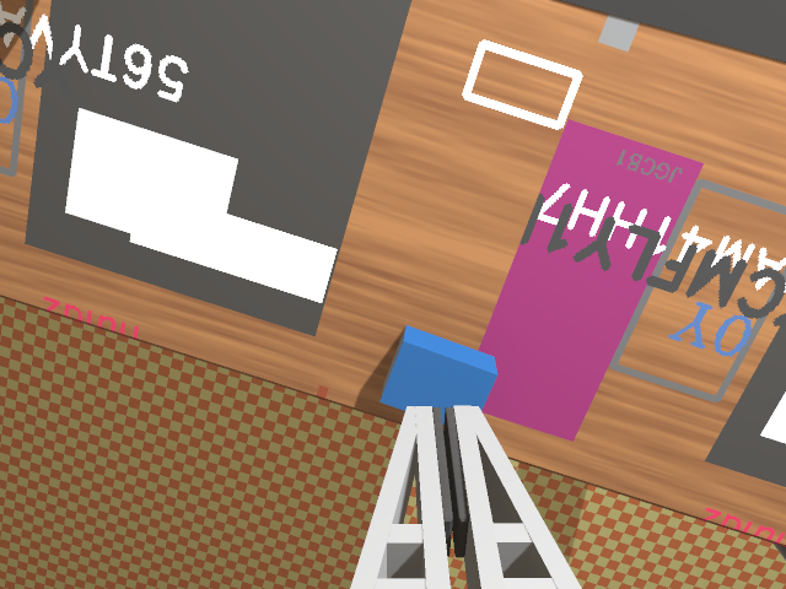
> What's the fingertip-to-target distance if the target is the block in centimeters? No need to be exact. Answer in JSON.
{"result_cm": 8}
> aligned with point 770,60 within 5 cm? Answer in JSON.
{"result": false}
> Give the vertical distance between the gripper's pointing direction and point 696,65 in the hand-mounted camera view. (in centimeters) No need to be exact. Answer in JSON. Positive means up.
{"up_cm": 4}
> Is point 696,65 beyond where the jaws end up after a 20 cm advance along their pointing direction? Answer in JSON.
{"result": false}
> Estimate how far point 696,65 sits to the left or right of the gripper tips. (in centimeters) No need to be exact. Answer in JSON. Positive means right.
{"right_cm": 8}
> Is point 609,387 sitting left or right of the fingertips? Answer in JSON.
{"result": "right"}
